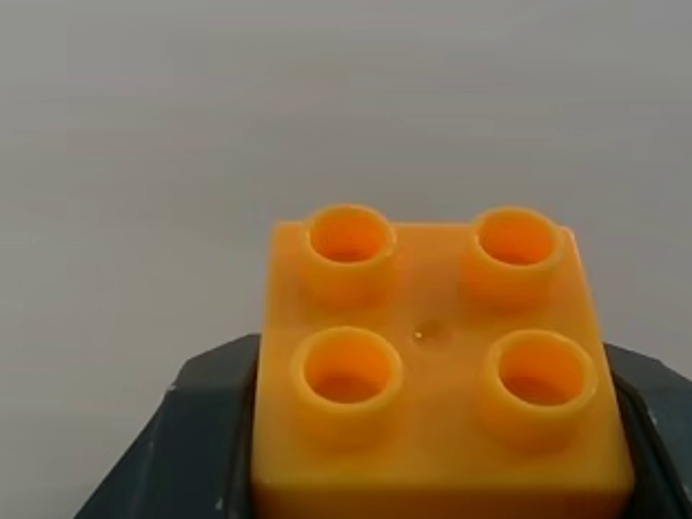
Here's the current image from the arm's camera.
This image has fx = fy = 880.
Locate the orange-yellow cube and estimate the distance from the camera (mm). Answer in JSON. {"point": [433, 435], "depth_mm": 71}
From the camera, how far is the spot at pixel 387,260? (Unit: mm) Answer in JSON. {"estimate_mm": 82}
